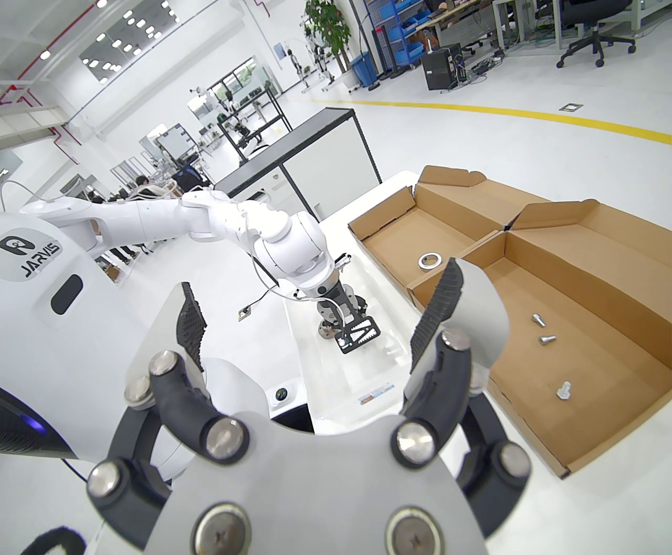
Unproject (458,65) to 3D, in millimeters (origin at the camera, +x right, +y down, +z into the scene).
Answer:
(1764, -2646, 3027)

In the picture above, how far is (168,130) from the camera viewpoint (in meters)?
4.55

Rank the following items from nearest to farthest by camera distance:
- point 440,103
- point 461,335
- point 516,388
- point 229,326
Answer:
1. point 461,335
2. point 516,388
3. point 229,326
4. point 440,103

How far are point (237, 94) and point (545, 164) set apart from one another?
4.94 metres

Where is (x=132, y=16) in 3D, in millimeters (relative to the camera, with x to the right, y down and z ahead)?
(-3215, -4341, 3830)

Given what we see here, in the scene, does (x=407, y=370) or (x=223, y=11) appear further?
(x=223, y=11)

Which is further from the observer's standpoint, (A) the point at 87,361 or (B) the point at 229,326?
(B) the point at 229,326

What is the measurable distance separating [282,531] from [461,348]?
62mm

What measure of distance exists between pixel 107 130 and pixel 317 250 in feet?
21.32

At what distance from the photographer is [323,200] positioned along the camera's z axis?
3.569 feet

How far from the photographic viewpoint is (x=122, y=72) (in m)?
4.19

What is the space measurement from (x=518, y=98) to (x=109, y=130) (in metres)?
6.54

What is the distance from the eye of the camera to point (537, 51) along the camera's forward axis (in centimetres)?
265.5

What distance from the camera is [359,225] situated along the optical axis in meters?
0.73

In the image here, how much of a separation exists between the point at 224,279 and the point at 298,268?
2547 millimetres

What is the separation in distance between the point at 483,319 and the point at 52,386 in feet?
1.46

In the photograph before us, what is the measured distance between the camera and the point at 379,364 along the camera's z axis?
1.575 feet

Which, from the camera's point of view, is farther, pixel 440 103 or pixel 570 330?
pixel 440 103

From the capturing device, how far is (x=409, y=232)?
0.68 metres

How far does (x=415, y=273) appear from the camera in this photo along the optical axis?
0.58 meters

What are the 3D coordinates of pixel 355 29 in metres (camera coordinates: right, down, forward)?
(0.522, -3.735, 3.664)

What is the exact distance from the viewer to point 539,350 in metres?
0.37

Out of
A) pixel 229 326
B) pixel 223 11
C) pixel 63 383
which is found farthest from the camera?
pixel 223 11
